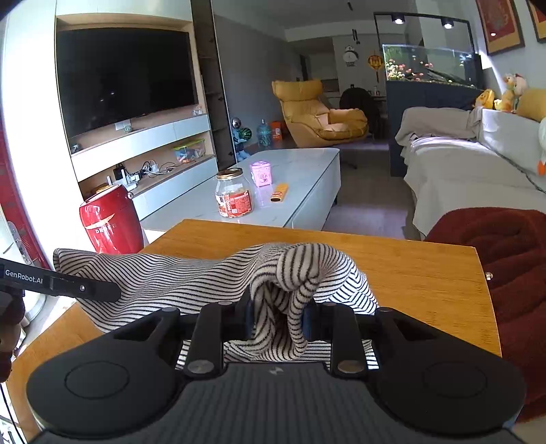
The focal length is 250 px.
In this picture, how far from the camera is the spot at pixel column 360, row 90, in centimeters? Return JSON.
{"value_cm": 316.1}
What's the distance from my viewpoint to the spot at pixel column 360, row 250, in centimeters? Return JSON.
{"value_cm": 37.0}
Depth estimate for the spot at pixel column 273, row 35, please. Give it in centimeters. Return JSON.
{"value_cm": 409.4}
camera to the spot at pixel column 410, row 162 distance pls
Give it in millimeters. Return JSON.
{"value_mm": 1342}
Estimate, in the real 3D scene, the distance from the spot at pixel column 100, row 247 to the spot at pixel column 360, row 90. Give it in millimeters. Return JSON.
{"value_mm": 3677}
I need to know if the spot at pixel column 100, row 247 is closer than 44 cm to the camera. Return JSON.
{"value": false}
